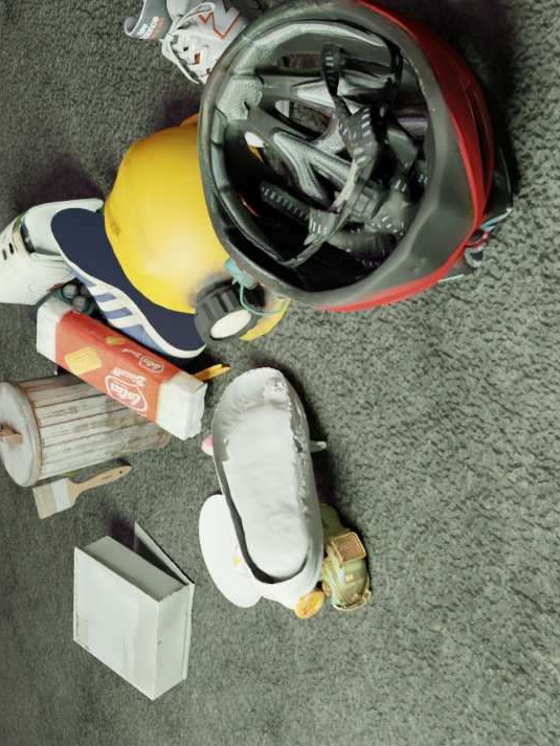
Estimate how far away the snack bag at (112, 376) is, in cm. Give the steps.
Opposite edges: (36, 318), (203, 416)
Physical size across the line of sight ≈ 22.3 cm
Size in pixels = √((203 − 36)² + (416 − 318)²) = 194 px
Focal length ≈ 960 px
Depth = focal length × physical size ÷ size in pixels = 960 × 22.3 ÷ 194 = 110.4 cm
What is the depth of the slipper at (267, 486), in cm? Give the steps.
Opposite edges: (241, 374), (293, 605)
Physical size across the line of sight ≈ 23.1 cm
Size in pixels = √((293 − 241)² + (605 − 374)²) = 237 px
Depth = focal length × physical size ÷ size in pixels = 960 × 23.1 ÷ 237 = 93.6 cm
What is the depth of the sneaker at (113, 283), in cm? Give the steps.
Opposite edges: (56, 213), (187, 359)
Physical size across the line of sight ≈ 23.5 cm
Size in pixels = √((187 − 56)² + (359 − 213)²) = 196 px
Depth = focal length × physical size ÷ size in pixels = 960 × 23.5 ÷ 196 = 115.1 cm
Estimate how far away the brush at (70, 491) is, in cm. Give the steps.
Opposite edges: (34, 501), (131, 468)
Physical size across the line of sight ≈ 13.9 cm
Size in pixels = √((131 − 34)² + (501 − 468)²) = 102 px
Depth = focal length × physical size ÷ size in pixels = 960 × 13.9 ÷ 102 = 130.8 cm
